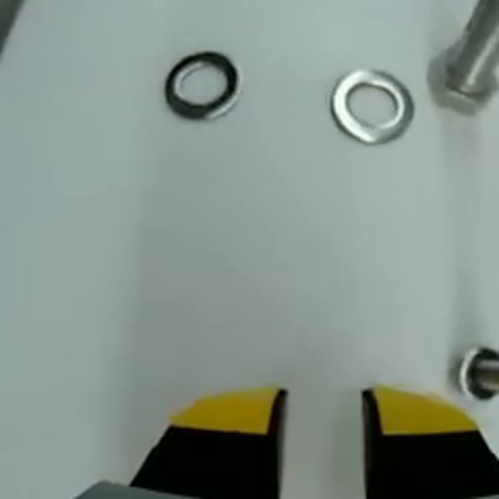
Query: Is the washer seen at (361, 79) small enough across to fit a 50 millimetres opening?
Result: yep
